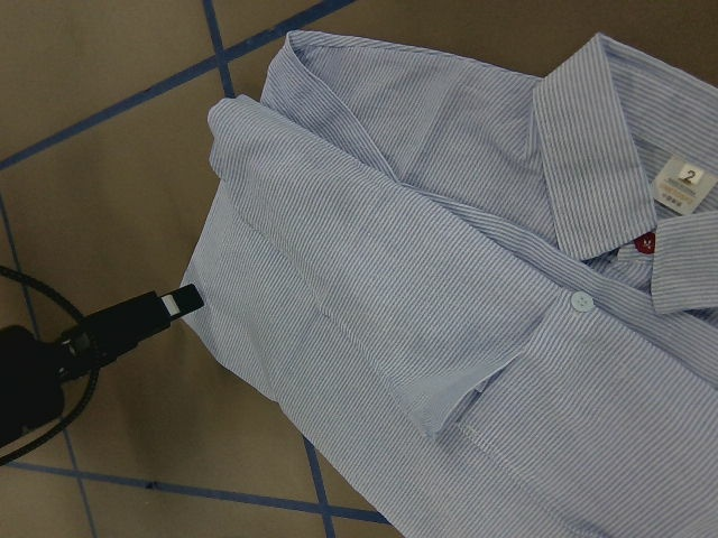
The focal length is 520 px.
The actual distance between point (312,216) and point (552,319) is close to 0.17m.
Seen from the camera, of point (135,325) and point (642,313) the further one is point (135,325).
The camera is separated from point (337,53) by 0.36m.
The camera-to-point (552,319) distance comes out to 0.31m.
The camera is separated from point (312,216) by 0.37m.
